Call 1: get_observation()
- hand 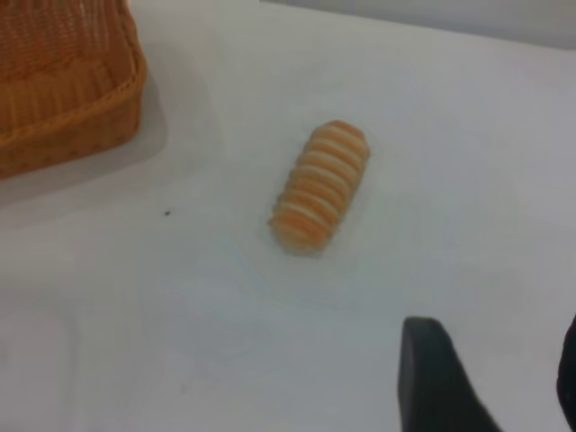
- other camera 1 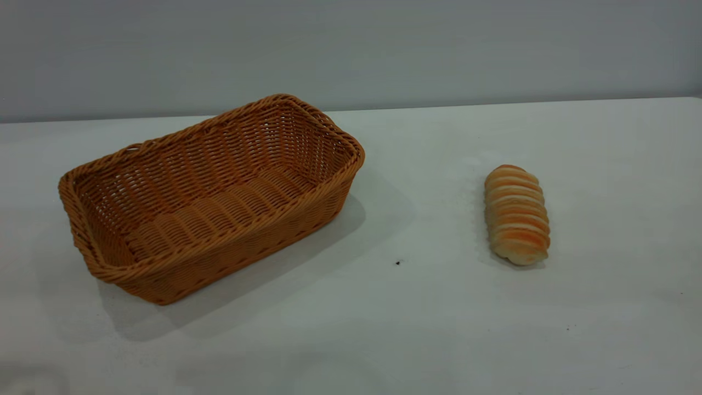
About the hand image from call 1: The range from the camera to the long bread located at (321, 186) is 495 millimetres.
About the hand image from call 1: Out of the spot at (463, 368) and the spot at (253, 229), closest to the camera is the spot at (463, 368).
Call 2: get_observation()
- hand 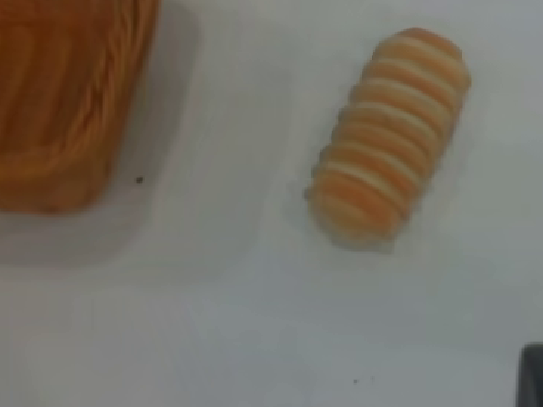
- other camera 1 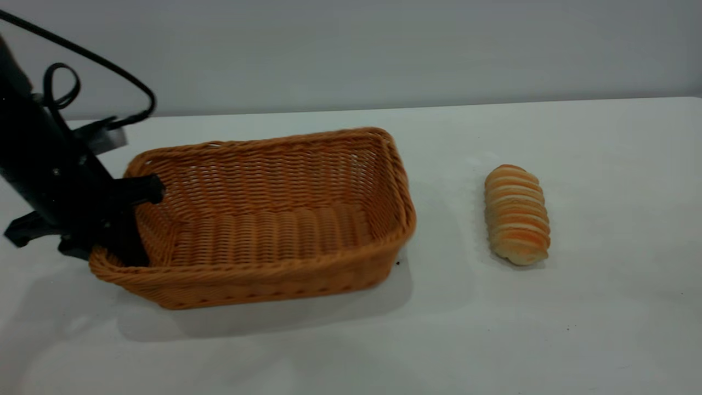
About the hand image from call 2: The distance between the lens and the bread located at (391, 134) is 493 millimetres.
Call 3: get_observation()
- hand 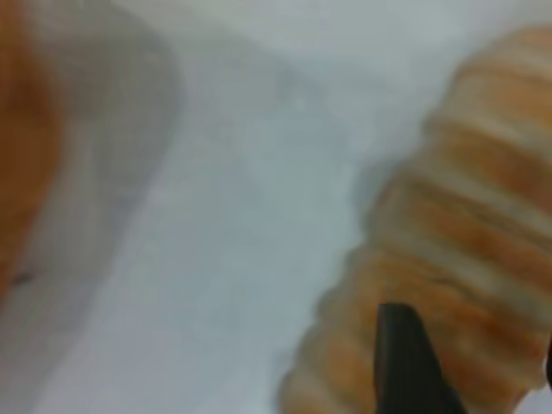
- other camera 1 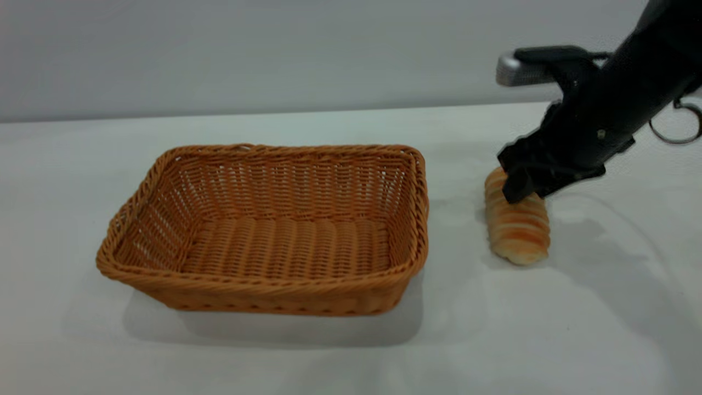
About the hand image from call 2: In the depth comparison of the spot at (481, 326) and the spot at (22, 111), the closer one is the spot at (481, 326).
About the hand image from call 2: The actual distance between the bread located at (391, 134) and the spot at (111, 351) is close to 191 millimetres.
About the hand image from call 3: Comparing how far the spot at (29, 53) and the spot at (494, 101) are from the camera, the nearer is the spot at (494, 101).
